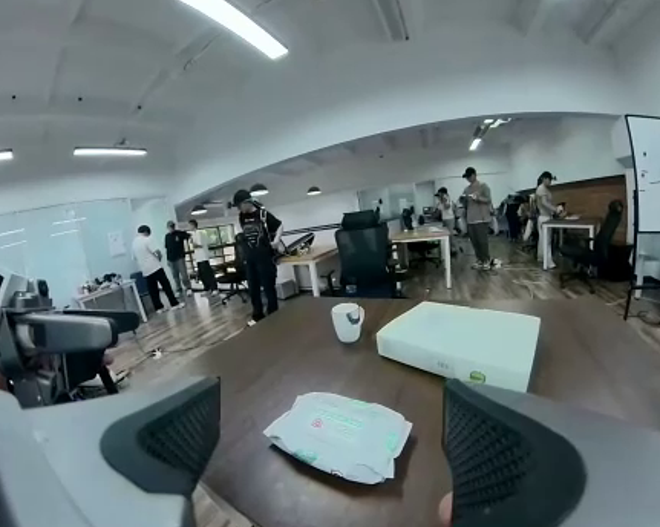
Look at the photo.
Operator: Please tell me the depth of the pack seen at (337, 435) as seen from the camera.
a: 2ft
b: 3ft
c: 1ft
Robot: c: 1ft
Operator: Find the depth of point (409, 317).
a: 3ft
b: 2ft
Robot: b: 2ft
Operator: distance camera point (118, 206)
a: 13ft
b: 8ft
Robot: a: 13ft
